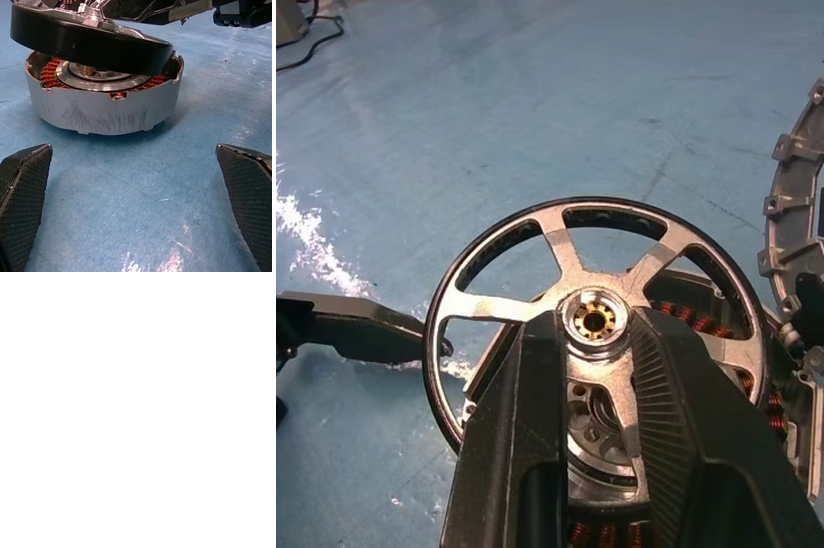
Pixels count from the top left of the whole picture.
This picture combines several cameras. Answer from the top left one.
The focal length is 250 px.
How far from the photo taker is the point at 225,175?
4.13 inches

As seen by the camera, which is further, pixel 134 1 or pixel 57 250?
pixel 134 1

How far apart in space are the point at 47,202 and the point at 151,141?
6.6 cm

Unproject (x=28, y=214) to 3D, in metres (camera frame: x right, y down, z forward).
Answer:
(-0.034, 0.025, 0.076)

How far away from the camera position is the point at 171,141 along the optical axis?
14.4 cm

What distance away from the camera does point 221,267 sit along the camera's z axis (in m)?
0.091

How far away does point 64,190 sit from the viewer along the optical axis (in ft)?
0.359

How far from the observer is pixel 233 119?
0.169 meters

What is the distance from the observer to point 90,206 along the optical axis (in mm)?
105

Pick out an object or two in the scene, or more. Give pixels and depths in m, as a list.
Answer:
- motor housing (105, 102): 0.116 m

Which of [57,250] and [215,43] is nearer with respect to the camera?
[57,250]

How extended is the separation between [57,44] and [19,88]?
99mm

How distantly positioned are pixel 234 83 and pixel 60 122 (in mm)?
152

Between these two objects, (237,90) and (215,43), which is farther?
(215,43)

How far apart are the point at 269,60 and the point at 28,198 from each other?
267 millimetres

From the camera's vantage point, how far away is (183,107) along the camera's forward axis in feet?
0.573

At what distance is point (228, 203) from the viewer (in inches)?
4.48

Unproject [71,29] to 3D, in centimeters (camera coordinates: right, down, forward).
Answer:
(-2.4, -4.0, 9.2)
